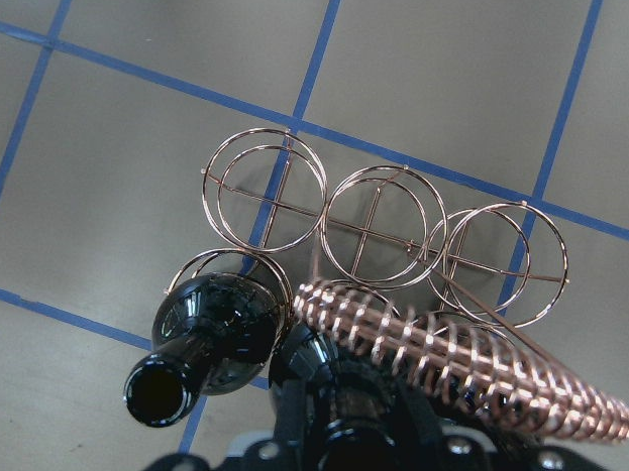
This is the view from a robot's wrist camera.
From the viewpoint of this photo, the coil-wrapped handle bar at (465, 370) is 4.3 inches away.
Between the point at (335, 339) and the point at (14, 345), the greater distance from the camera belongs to the point at (14, 345).
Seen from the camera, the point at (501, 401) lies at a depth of 4.4 inches.
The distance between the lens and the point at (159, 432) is 17.3 inches.
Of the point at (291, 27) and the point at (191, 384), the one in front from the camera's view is the point at (191, 384).
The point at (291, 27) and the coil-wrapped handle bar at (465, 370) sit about 16.0 inches from each other.
